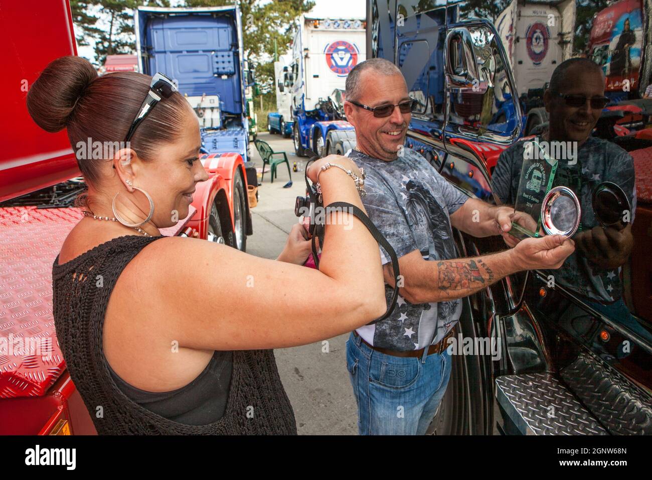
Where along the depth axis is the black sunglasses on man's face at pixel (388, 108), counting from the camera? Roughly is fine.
I'd estimate 135 cm.
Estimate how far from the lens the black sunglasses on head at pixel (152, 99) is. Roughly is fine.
That's 92 cm.
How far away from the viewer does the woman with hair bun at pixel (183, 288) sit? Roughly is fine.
Approximately 80 cm.
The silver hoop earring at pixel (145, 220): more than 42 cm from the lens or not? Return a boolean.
true
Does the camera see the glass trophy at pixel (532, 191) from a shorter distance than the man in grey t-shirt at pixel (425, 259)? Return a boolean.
true
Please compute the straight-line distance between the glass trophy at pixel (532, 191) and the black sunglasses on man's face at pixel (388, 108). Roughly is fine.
That's roughly 40 cm.
